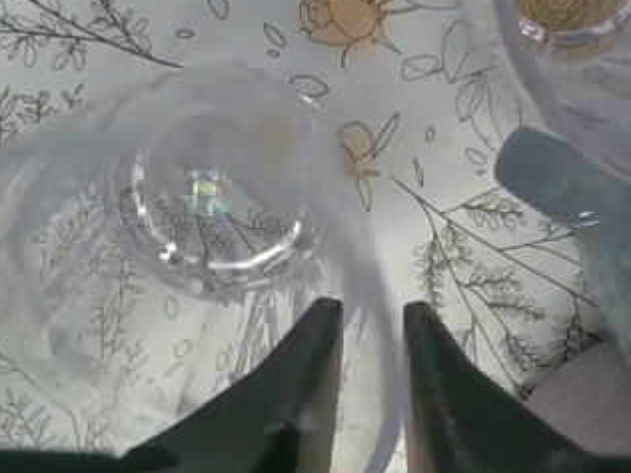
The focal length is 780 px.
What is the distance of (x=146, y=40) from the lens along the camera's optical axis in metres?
0.196

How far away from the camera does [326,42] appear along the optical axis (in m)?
0.197

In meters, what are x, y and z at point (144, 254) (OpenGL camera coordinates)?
(-0.045, -0.005, -0.212)

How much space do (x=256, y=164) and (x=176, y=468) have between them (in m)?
0.137

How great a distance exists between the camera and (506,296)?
0.721 ft

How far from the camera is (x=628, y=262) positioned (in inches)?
5.79

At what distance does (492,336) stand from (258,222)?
7.5 centimetres

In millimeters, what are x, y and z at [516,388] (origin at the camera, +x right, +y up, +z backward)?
(60, -45, -229)

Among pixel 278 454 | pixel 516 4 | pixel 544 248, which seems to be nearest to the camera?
pixel 278 454

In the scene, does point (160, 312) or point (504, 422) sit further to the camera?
point (160, 312)

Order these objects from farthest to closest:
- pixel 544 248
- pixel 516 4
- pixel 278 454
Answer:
1. pixel 544 248
2. pixel 516 4
3. pixel 278 454

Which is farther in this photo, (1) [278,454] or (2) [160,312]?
(2) [160,312]

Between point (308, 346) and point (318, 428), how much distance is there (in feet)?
0.058

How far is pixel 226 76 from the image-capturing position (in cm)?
19.9

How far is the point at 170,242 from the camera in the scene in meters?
0.210

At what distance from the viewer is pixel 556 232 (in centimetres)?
21.5

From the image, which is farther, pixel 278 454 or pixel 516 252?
pixel 516 252

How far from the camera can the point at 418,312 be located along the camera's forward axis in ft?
0.447

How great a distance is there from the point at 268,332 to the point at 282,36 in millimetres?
80

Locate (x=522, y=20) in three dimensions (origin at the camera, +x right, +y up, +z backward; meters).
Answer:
(0.054, 0.056, -0.196)

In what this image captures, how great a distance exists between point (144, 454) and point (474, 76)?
0.149 m

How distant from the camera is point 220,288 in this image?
0.215m

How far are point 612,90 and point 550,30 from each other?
0.079ft
